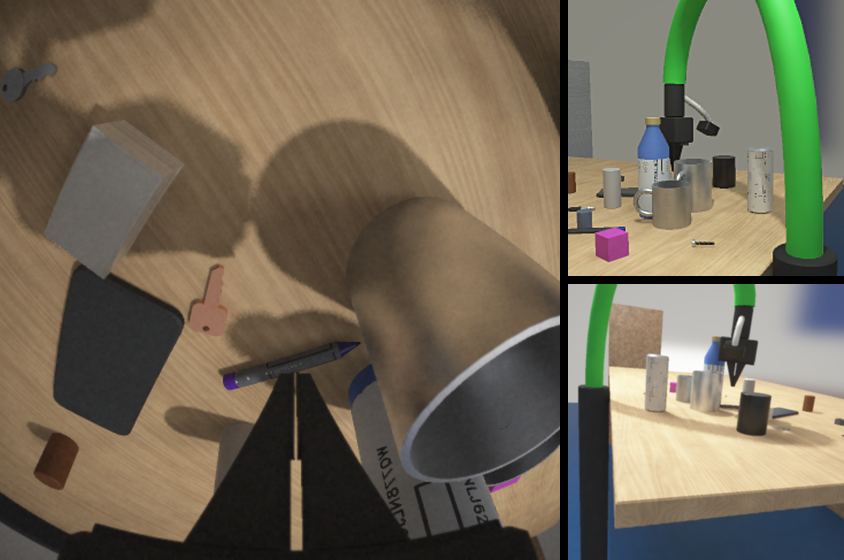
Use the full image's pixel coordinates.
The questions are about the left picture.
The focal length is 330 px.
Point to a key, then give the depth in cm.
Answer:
(210, 308), 17.7 cm

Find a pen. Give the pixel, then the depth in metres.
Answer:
(288, 364), 0.190 metres

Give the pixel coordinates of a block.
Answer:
(109,195)

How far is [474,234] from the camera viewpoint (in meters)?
0.11

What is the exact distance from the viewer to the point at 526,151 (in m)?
0.13

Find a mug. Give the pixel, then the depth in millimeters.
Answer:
[457, 321], 79 millimeters

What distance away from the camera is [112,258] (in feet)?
0.43

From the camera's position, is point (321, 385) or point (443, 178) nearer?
point (443, 178)

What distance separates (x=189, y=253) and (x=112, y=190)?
0.06m

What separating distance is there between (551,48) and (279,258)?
0.632 feet

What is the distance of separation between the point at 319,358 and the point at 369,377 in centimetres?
3.8

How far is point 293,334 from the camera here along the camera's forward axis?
190 millimetres

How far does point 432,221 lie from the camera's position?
0.405ft

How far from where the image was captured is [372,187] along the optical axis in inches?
5.83

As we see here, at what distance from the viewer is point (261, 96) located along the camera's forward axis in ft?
0.42

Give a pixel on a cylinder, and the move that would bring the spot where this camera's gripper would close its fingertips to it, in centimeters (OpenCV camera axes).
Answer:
(56, 461), offset (-21.5, 13.2, 11.7)

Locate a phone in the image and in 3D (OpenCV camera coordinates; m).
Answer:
[111, 349], at (-0.105, 0.043, 0.187)

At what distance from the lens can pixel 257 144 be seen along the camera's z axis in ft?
0.46

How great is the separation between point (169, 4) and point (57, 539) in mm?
2129

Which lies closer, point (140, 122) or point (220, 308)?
point (140, 122)

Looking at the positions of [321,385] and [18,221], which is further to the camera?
[321,385]

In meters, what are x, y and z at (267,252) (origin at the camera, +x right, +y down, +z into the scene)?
(-0.006, -0.014, 0.165)

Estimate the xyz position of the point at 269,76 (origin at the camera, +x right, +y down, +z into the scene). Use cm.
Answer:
(-0.5, -8.7, 12.4)
